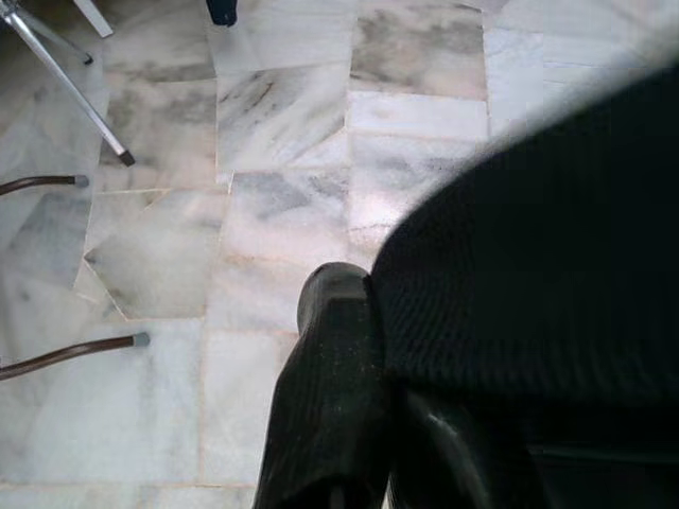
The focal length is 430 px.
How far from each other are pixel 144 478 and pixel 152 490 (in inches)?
0.95

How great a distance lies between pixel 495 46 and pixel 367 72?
29.3cm

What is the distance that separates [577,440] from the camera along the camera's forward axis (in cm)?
7.3

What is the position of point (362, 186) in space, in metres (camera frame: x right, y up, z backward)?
(0.035, 0.137, -0.865)

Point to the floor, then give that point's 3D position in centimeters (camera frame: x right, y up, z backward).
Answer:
[275,126], at (-15.8, 28.9, -96.8)

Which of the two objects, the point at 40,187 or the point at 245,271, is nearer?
the point at 245,271

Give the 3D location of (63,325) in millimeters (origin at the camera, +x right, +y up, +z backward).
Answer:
(-563, -141, -847)

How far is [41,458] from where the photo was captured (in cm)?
76.0

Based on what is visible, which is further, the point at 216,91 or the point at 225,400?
the point at 216,91

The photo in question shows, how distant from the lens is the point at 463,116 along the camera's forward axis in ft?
2.938

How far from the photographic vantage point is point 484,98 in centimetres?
90.6

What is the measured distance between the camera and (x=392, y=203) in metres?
0.838

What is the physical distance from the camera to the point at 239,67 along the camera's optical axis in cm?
107.6

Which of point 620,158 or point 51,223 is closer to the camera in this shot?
point 620,158

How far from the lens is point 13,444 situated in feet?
2.560

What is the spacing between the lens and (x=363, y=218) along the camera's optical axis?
0.834 m

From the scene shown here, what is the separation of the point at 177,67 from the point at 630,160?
1248mm

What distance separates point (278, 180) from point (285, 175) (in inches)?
0.76
